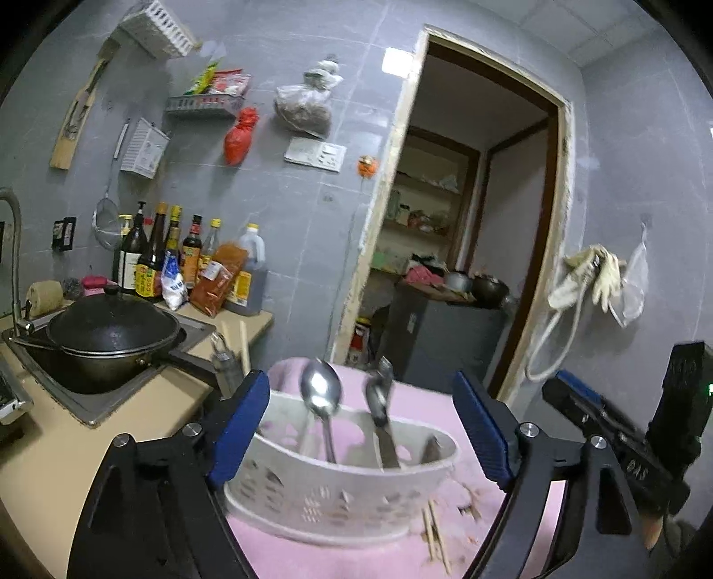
Please identify which of point (255,172) and point (429,375) is nearest the camera. Should be point (255,172).
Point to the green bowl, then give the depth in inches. There isn't a green bowl in this view.
At which pixel can you see an open doorway, and how far away, in inches? (464,250), 79.0 in
